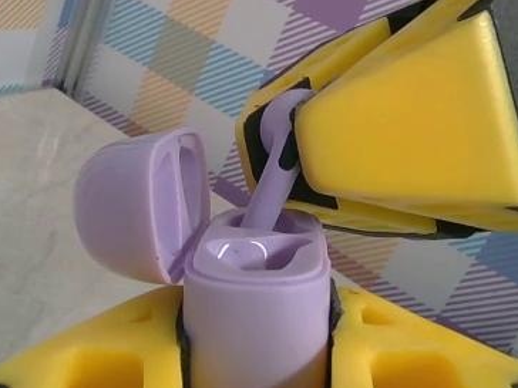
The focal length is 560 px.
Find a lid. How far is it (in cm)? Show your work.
Location: (141, 191)
Edges: (134, 138), (151, 282)
Span in the image = sqrt((151 - 134)^2 + (282 - 138)^2) = 145 px
True span: about 2.1 cm
Depth = focal length * true span / span in the image = 560 * 2.1 / 145 = 8.1 cm
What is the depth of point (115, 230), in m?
0.078
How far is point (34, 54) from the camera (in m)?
0.821
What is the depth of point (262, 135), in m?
0.106
